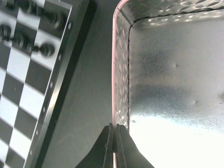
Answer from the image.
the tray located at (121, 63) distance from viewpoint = 10 centimetres
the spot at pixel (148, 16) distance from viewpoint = 11 centimetres
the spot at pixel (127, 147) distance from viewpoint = 6 centimetres
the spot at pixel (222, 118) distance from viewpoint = 11 centimetres
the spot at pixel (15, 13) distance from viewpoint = 15 centimetres
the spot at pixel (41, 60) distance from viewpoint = 15 centimetres
